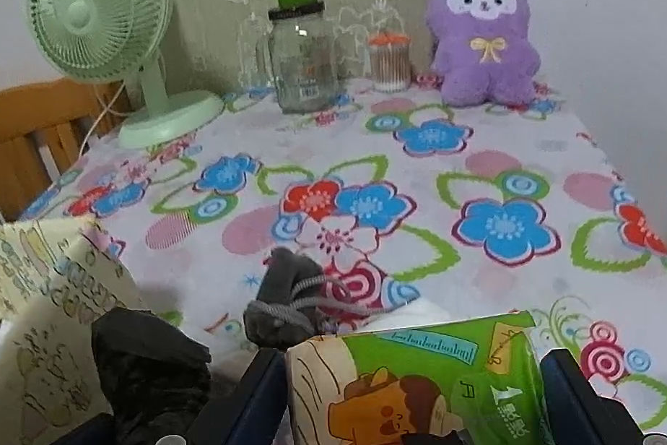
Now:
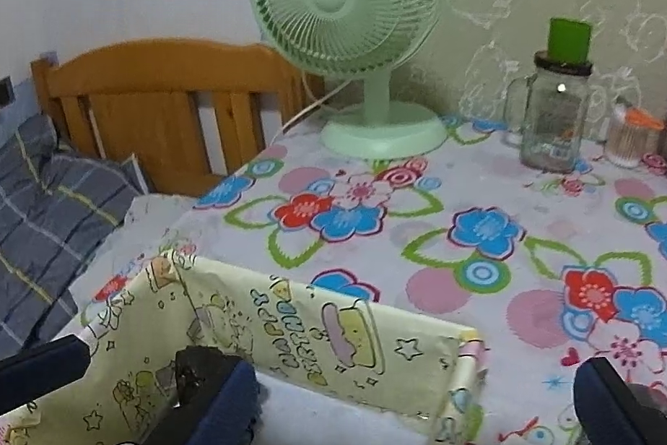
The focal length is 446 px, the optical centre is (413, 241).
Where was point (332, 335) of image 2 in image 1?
[31, 257]
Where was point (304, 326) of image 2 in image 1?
[19, 258]
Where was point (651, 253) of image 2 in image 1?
[391, 153]
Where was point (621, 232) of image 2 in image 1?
[364, 143]
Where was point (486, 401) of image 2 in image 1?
[184, 307]
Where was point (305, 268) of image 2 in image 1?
hidden
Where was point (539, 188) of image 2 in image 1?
[291, 128]
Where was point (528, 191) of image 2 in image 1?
[278, 133]
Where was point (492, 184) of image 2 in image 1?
[246, 136]
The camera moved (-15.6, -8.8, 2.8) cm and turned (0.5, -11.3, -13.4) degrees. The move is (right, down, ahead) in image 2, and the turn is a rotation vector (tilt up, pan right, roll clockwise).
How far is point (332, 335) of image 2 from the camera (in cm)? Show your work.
Match in image 1: (31, 257)
Lens distortion: too large to triangulate
Depth ~ 22.6 cm
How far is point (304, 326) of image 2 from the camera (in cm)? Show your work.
Match in image 1: (19, 258)
Lens distortion: too large to triangulate
Depth ~ 23.2 cm
